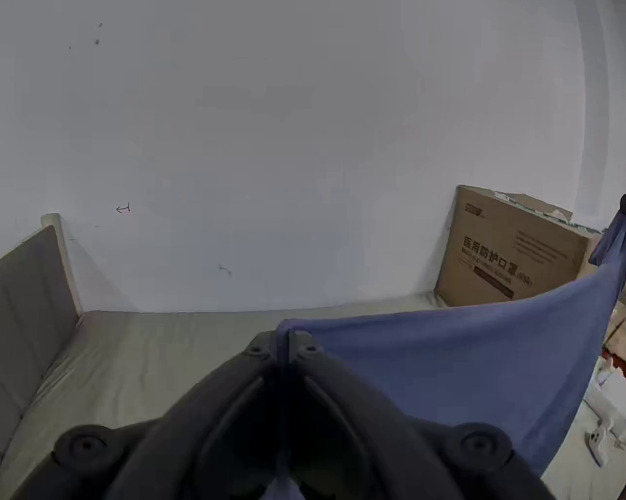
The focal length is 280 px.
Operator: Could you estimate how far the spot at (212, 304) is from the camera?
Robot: 37.6 inches.
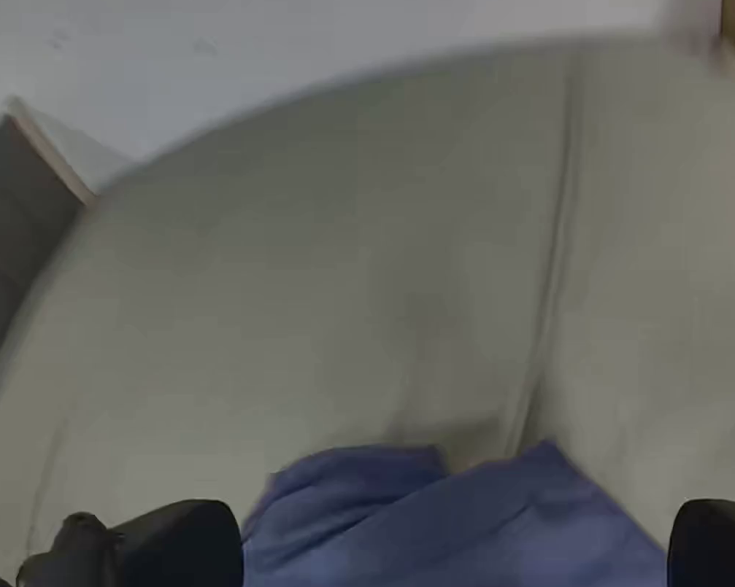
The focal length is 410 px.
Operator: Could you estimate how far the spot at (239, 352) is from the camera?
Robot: 12.6 inches.
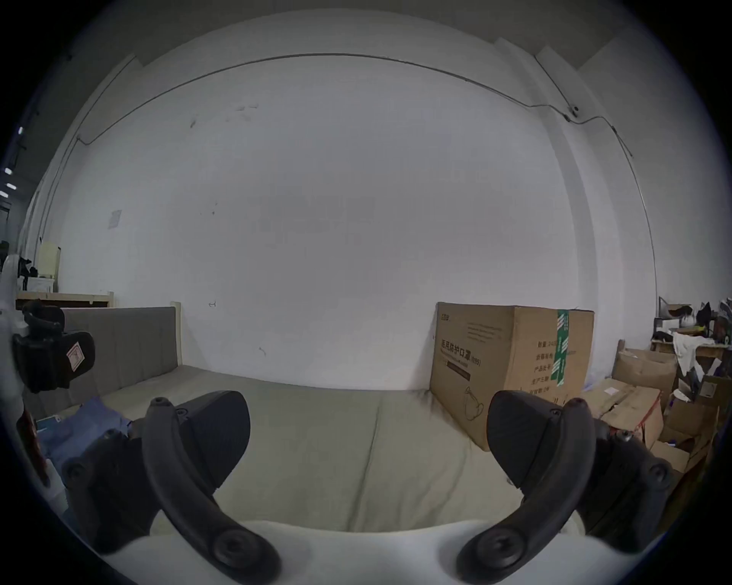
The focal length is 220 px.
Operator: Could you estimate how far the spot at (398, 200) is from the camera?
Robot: 44.3 inches.
